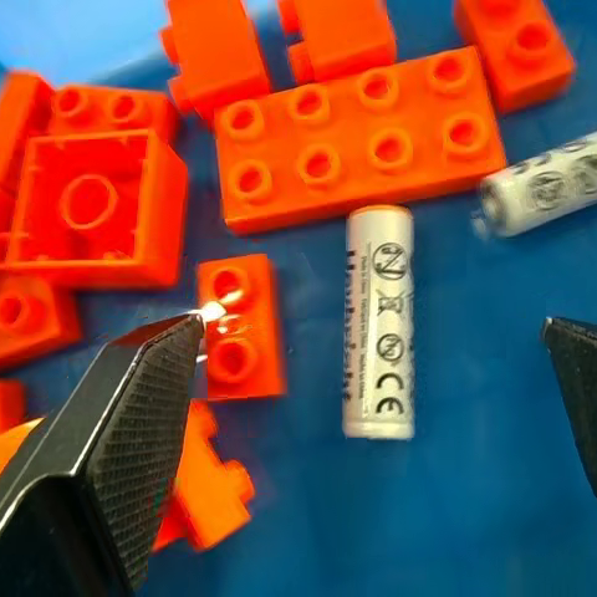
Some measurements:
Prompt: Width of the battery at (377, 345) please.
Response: About 1.4 centimetres.

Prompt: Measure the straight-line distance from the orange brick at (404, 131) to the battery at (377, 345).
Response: Best guess: 4.9 centimetres.

